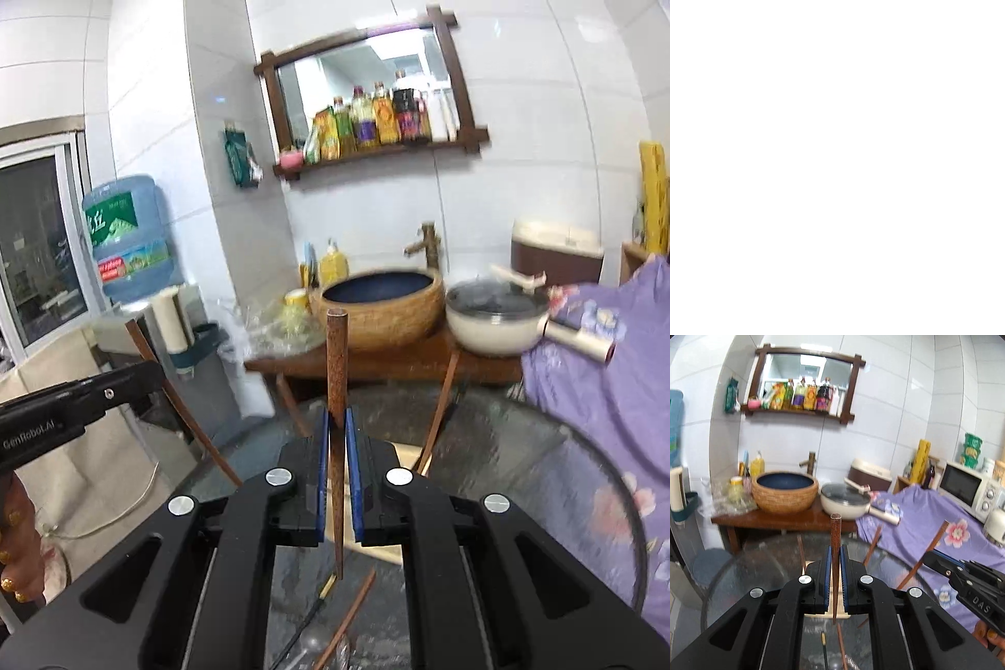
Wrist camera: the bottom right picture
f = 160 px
[request] How much distance lies between the microwave at (x=966, y=490) and the brown chopstick at (x=836, y=541), point to point? (Unit: inches) Format: JSON
[reply] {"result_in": 39.3}
[request] For the log: distance between the lidded pan at (x=844, y=500) and the woven basin at (x=785, y=495)? (Unit: inches) Format: JSON
[reply] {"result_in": 11.5}
[request] Report the depth value at the brown chopstick at (x=836, y=541). (Unit: inches) Format: JSON
[reply] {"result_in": 4.7}
[request] I need to know if the lidded pan at (x=844, y=500) is closer than 10 in to the camera. Format: JSON
[reply] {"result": false}
